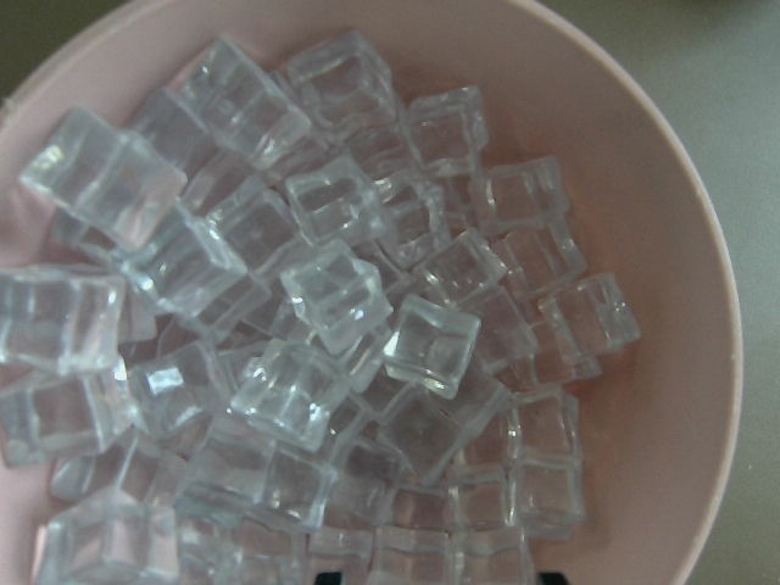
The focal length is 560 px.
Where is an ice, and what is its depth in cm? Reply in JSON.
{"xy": [95, 170], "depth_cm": 12.5}
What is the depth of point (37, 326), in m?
0.124
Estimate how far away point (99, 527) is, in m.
0.133
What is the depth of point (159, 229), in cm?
13.6
